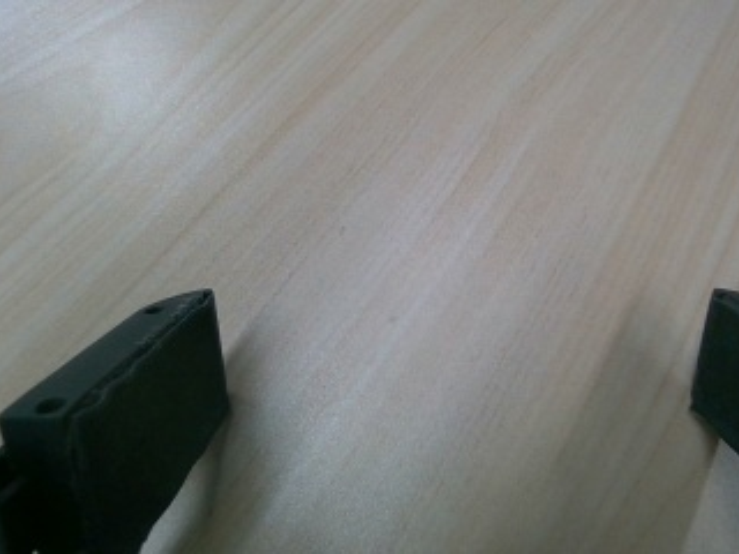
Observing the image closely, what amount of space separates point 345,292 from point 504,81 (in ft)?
0.256

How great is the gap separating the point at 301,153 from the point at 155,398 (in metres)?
0.082

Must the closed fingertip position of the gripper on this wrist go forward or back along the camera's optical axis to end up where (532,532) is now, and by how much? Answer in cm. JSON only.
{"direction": "back", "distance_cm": 2.2}

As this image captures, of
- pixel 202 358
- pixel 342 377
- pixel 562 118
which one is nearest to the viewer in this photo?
pixel 202 358

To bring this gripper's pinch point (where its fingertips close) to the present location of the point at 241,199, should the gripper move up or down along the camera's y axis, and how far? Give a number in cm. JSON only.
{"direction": "up", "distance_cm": 2.7}

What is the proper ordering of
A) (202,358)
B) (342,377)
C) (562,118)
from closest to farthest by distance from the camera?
(202,358) < (342,377) < (562,118)

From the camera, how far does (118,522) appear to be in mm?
64

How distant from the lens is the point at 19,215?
0.132 m

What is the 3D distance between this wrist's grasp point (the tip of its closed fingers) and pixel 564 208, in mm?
39

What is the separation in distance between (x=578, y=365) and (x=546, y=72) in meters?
0.086

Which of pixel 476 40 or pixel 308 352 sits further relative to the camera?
pixel 476 40

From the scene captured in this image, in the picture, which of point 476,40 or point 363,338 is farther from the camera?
point 476,40

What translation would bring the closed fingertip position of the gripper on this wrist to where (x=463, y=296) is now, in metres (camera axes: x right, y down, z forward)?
(0.003, -0.003, 0.001)

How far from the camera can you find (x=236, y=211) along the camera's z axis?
128mm

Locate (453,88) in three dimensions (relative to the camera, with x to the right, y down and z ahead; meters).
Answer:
(0.024, -0.054, 0.142)

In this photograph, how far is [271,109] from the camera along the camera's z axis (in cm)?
14.3

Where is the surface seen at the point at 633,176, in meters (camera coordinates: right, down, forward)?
(0.067, -0.026, 0.122)

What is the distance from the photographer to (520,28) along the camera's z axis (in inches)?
5.79

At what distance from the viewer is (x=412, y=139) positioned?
0.135 m

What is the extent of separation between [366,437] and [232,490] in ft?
0.090

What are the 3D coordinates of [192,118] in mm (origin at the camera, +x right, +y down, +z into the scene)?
(-49, -44, 143)

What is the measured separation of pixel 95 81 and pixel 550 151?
132 mm

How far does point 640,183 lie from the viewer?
0.396 feet

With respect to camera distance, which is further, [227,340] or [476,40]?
[476,40]

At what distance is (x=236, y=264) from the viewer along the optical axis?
0.398ft

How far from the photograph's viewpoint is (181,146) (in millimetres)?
139

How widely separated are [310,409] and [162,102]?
99mm
